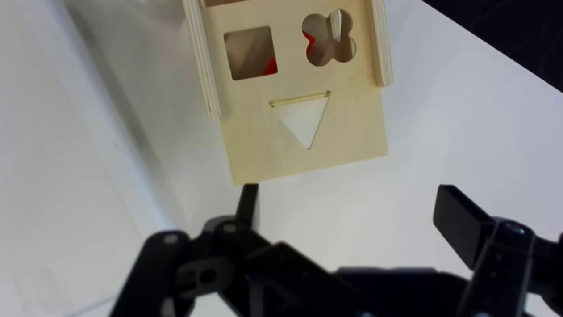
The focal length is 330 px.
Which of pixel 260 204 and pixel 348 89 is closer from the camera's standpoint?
pixel 348 89

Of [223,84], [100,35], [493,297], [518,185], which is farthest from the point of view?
[518,185]

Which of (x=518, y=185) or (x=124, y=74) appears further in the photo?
(x=518, y=185)

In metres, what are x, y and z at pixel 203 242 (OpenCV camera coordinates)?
(-0.027, 0.029, 0.115)

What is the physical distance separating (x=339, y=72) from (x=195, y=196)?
0.740 ft

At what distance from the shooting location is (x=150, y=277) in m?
0.09

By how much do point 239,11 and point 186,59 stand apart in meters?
0.14

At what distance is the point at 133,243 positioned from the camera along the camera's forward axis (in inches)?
10.46

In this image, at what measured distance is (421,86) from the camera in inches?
15.18

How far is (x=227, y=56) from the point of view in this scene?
0.24 metres

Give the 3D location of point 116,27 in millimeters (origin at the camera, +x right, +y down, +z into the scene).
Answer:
(-173, -137, 346)

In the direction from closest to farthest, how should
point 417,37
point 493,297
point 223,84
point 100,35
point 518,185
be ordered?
1. point 493,297
2. point 223,84
3. point 100,35
4. point 417,37
5. point 518,185

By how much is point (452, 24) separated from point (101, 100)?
37.5cm

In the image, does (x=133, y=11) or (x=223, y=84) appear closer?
(x=223, y=84)

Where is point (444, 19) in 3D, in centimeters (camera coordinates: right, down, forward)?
(18.7, -16.0, 37.7)

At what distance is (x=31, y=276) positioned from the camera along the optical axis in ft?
0.86

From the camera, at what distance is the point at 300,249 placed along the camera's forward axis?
407 mm

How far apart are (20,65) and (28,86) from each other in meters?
0.01

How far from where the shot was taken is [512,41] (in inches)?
49.72

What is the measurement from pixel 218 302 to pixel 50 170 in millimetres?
250

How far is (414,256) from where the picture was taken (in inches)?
16.65

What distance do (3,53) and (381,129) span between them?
0.28m

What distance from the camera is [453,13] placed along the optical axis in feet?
4.01
